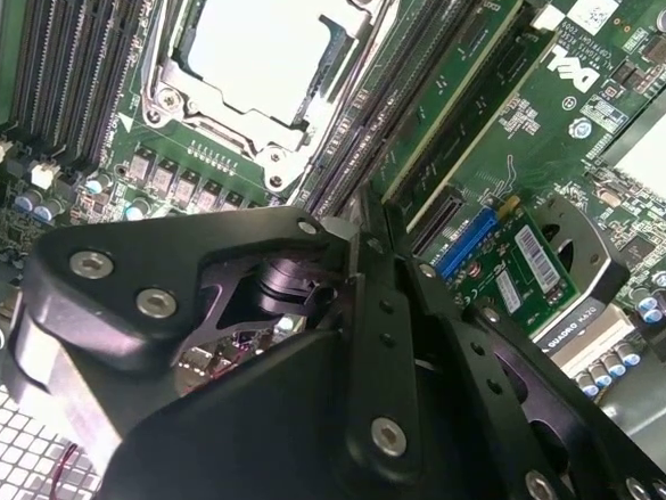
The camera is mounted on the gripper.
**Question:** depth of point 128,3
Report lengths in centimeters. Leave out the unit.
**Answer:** 16.0

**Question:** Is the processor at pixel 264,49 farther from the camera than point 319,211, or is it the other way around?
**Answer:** point 319,211

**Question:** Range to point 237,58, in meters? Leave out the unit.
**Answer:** 0.162

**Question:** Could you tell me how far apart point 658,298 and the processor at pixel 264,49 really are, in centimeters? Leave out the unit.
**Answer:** 20.5

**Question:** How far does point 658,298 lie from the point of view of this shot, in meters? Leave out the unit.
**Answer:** 0.206

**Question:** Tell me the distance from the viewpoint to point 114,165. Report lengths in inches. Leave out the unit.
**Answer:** 7.8

